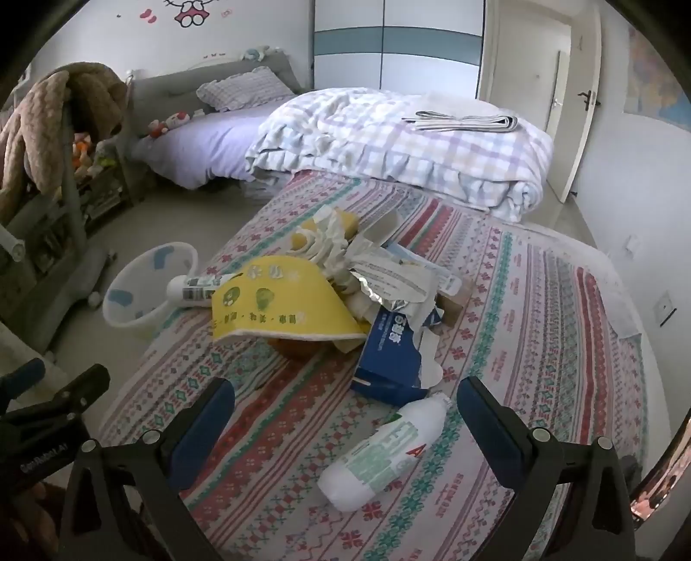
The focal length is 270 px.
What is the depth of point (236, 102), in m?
1.191
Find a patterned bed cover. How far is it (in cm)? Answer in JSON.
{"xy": [534, 332], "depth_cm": 26.7}
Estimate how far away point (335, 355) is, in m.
0.247
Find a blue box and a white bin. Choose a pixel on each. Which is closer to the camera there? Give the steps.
Blue box: pixel (387, 373), depth ≈ 20.0 cm
White bin: pixel (135, 302), depth ≈ 37.3 cm
Compare the depths: 20.0 < 37.3
Closer: blue box
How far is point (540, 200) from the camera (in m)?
0.348
